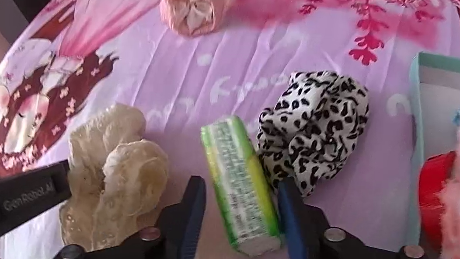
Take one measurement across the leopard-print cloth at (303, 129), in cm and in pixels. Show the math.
Real size ≈ 5.4 cm
Opposite edges: (268, 107), (348, 158)
Size in the image = √((348 - 268)² + (158 - 107)²) = 95 px
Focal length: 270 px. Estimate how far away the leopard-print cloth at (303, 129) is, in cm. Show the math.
Distance from the camera = focal length × real size / size in the image = 270 × 5.4 / 95 = 15.3 cm
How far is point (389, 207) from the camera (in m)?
0.133
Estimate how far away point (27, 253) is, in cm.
15.3
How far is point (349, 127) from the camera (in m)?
0.140
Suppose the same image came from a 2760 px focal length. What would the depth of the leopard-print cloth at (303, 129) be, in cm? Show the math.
Distance from the camera = focal length × real size / size in the image = 2760 × 5.4 / 95 = 156.9 cm
